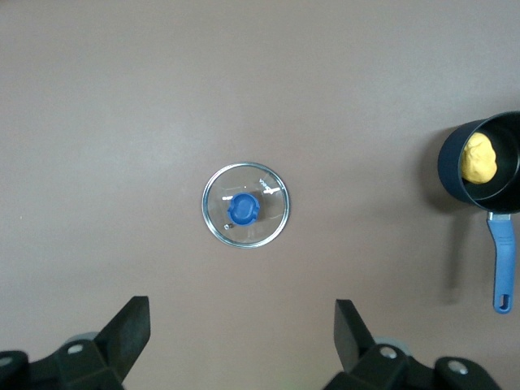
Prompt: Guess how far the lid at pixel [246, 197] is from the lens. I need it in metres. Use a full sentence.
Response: The lid at pixel [246, 197] appears at a camera distance of 0.58 m.

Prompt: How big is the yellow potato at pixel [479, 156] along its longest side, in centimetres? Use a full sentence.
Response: The true length of the yellow potato at pixel [479, 156], not its pixel size, is 9 cm.

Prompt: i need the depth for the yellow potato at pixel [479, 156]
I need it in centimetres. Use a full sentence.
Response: The depth of the yellow potato at pixel [479, 156] is 53 cm.

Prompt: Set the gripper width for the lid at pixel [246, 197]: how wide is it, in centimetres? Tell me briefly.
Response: For the lid at pixel [246, 197], the width is 17 cm.

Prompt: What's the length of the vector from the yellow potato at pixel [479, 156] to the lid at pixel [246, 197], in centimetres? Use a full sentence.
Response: The straight-line distance between the yellow potato at pixel [479, 156] and the lid at pixel [246, 197] is 41 cm.

